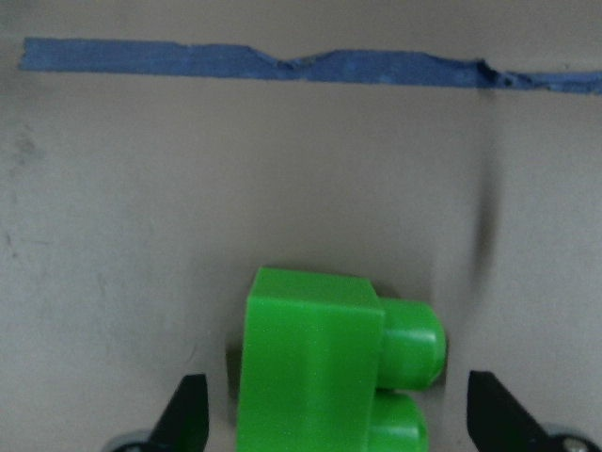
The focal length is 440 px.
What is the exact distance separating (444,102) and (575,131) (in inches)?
1.71

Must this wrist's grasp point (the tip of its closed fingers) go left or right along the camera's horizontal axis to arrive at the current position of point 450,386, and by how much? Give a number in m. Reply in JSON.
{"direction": "right", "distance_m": 0.041}

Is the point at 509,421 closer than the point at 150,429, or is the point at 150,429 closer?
the point at 509,421

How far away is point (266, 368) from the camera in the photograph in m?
0.120

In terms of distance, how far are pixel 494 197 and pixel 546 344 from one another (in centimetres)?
5.6

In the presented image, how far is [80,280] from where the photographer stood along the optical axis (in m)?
0.151

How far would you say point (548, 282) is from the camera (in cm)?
14.9

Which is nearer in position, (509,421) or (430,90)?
(509,421)

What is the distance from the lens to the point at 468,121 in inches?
5.49

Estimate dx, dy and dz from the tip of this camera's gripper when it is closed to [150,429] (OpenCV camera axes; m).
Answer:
(-0.068, 0.018, 0.001)

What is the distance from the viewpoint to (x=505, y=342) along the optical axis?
15.3cm

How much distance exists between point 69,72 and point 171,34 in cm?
3.5

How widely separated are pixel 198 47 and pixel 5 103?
0.066m

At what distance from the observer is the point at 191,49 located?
0.137 metres

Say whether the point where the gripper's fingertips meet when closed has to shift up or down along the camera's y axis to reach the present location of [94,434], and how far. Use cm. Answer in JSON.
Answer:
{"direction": "down", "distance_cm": 2.0}

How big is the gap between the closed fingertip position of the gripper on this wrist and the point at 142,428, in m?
0.073

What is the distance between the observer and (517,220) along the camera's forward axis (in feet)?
0.476

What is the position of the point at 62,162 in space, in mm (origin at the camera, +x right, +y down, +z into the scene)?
(-79, -21, 144)

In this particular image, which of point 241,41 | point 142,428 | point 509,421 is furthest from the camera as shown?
point 142,428

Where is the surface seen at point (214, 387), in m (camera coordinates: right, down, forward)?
(-0.032, 0.058, 0.157)

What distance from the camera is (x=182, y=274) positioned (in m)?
0.150

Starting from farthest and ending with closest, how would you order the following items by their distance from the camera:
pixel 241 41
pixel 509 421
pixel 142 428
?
pixel 142 428
pixel 241 41
pixel 509 421

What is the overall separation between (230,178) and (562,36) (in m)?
0.113

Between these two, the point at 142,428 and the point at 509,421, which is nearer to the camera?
the point at 509,421

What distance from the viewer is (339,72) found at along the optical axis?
137mm

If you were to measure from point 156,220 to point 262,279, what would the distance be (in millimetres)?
43

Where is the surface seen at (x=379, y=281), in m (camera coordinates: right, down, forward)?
(0.026, 0.019, 0.149)
